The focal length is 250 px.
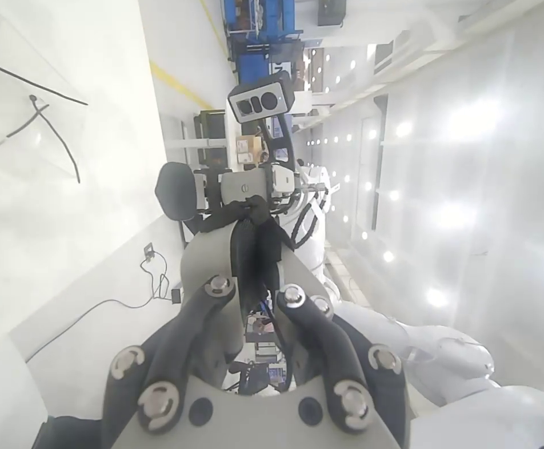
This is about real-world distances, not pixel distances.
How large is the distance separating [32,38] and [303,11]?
5745 millimetres

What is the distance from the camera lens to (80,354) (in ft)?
3.791

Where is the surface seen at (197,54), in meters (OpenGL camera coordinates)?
(-0.877, 1.971, -2.978)

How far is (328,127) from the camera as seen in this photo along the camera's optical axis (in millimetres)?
6771

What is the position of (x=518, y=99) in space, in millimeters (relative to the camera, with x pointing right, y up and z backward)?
(3509, 1785, -3829)

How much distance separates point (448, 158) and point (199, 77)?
168.72 inches

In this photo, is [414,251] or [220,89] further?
[414,251]

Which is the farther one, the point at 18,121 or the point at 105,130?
the point at 105,130

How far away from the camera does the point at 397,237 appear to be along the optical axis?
18.497 feet

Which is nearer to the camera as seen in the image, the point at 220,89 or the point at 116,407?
the point at 116,407

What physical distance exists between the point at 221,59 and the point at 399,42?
10.999 feet

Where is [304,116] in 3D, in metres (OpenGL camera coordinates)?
(0.781, 2.620, -6.290)

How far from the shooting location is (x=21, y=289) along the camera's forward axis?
0.235 metres

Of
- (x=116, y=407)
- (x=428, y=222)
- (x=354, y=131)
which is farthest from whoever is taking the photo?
(x=354, y=131)

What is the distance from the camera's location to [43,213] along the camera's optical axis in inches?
10.34

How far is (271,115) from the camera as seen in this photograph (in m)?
0.280

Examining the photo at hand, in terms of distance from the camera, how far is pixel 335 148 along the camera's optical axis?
22.635 feet

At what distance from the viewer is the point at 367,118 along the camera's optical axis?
20.805 ft

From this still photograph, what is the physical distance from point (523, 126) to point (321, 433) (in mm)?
5330

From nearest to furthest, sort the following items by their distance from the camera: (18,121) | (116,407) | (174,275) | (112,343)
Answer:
(116,407), (18,121), (112,343), (174,275)

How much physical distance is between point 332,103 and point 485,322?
544.3 centimetres

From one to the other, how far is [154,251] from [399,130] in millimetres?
5497

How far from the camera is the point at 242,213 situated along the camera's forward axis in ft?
0.430
